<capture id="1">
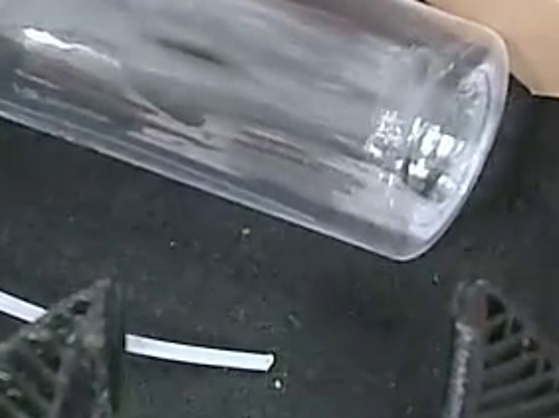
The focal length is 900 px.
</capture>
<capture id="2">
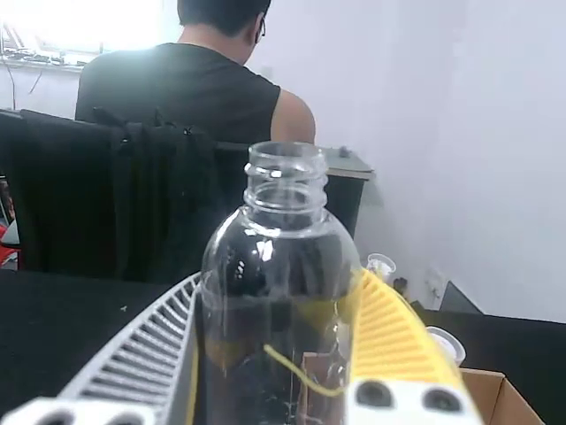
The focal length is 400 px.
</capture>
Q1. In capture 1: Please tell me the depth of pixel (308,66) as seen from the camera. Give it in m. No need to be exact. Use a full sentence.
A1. The depth of pixel (308,66) is 0.14 m.

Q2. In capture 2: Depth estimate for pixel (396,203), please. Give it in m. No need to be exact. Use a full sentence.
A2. The camera sees pixel (396,203) at a depth of 1.75 m.

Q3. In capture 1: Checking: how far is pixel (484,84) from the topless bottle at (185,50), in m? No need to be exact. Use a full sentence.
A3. The actual distance between pixel (484,84) and the topless bottle at (185,50) is close to 0.05 m.

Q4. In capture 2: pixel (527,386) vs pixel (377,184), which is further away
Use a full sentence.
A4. Between pixel (377,184) and pixel (527,386), the one that lies farther from the camera is pixel (377,184).

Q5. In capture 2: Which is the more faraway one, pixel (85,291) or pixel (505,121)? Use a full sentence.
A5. Between pixel (505,121) and pixel (85,291), the one that lies farther from the camera is pixel (505,121).

